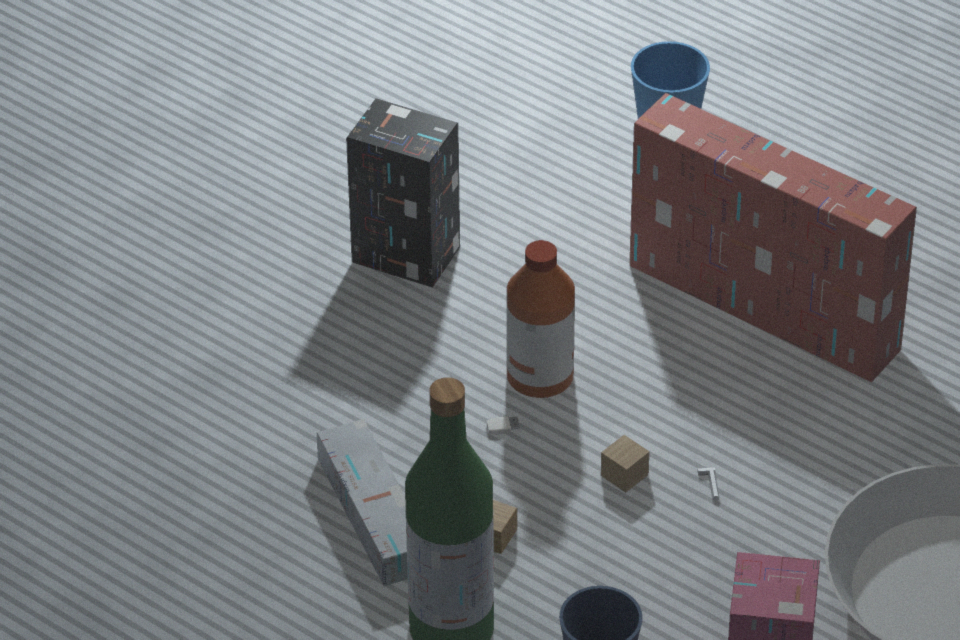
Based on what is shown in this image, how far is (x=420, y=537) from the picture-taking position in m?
2.970

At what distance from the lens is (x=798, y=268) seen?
129.13 inches

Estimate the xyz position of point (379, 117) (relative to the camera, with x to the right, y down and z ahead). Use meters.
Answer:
(-0.097, -0.196, 3.345)

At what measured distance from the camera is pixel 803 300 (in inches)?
130.02

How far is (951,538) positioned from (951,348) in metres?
0.254

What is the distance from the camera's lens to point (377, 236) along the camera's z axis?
339.7cm

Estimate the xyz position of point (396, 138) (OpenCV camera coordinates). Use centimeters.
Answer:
(-8.0, -17.5, 332.2)

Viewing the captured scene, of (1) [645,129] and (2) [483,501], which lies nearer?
(2) [483,501]

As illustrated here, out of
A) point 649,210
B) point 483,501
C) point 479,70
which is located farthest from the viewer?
point 479,70

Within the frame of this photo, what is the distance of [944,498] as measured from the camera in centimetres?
317.8

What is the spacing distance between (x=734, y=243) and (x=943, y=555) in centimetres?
37.8

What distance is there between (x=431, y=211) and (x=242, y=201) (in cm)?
25.4

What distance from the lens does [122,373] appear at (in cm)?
332.9

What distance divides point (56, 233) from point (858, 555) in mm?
891

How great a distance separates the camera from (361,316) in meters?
3.384

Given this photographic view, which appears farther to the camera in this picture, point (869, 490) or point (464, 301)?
point (464, 301)

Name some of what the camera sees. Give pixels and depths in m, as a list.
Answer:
- bottle [449,528]: 2.949 m
- box [404,192]: 3.339 m

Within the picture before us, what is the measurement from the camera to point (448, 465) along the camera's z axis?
9.585ft
